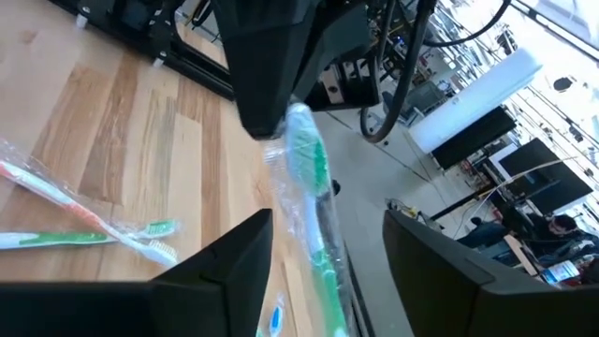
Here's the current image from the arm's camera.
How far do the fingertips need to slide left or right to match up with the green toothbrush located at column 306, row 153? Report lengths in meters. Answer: Left: 0.008 meters
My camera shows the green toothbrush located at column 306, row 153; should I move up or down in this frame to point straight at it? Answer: Up
